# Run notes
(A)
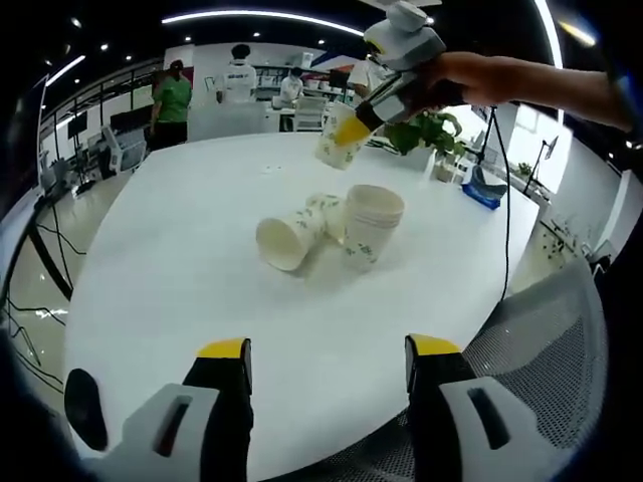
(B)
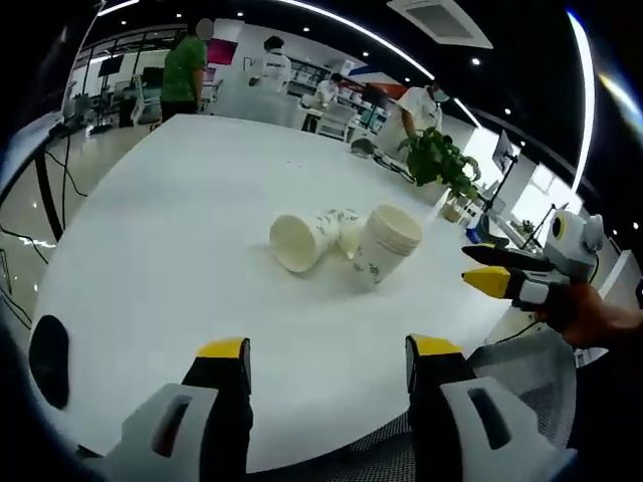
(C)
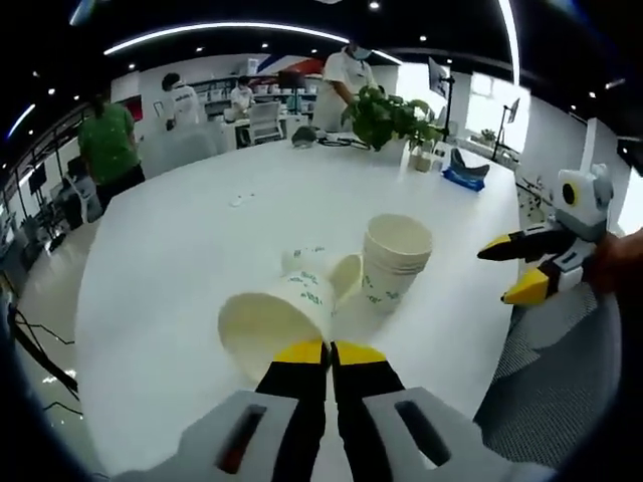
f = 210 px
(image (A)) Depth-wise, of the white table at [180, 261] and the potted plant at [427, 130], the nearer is the white table.
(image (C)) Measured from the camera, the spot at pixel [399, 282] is 21.4 centimeters away.
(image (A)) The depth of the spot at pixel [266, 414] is 13.6 centimeters.
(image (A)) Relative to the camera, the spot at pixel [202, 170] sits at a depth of 52.7 centimeters.
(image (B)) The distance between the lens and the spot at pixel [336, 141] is 110.6 centimeters.
